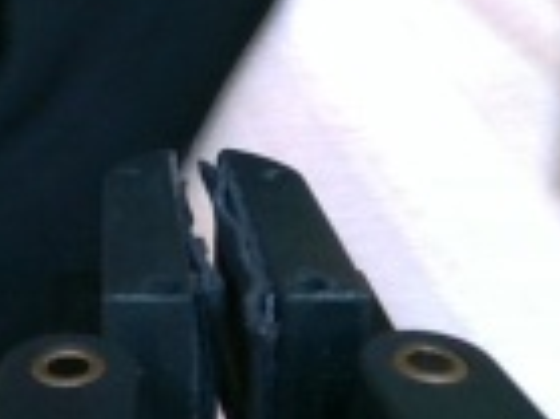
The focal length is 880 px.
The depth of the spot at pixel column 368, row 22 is 18.0 cm.
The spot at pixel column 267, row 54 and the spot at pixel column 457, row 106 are 3.9 cm apart.
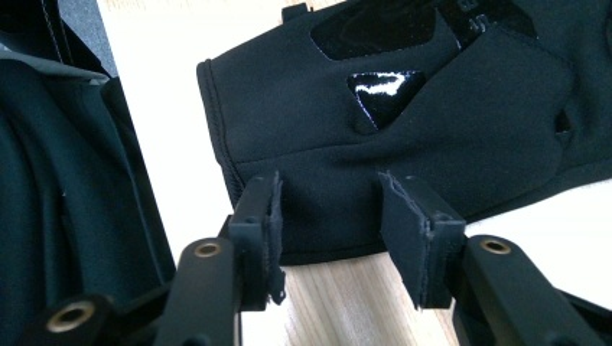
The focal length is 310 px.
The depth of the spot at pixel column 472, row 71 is 10.3 cm.
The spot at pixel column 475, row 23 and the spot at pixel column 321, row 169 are 7.6 cm apart.
